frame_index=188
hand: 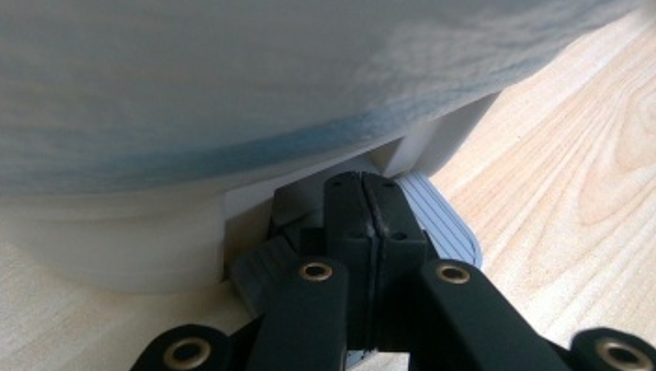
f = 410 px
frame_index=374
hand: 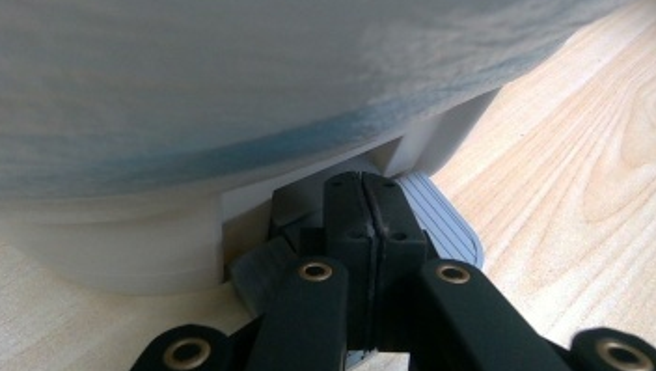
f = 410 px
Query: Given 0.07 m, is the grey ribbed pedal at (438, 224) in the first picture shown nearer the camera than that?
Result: no
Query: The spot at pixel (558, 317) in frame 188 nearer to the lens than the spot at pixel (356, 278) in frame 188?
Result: no
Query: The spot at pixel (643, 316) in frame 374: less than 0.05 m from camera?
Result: no
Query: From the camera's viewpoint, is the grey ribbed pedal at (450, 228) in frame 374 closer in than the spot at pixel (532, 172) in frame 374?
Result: yes
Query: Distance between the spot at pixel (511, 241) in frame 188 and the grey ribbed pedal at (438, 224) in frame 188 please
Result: approx. 0.051 m
